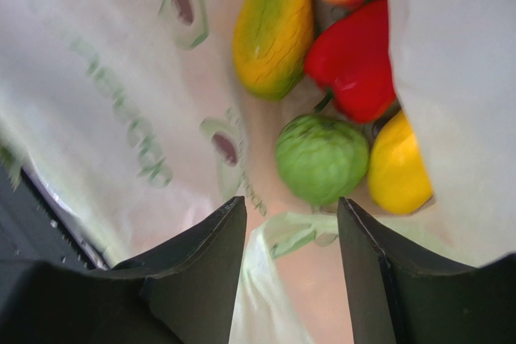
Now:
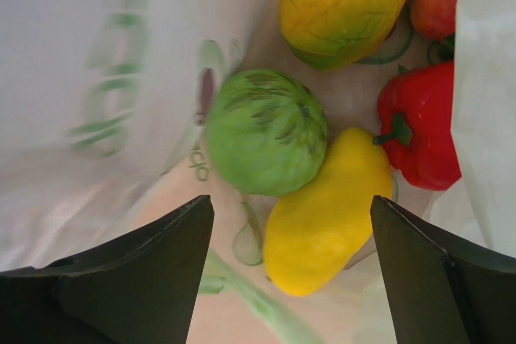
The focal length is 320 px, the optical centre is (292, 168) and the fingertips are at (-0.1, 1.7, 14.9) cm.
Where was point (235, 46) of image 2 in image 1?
[229, 113]
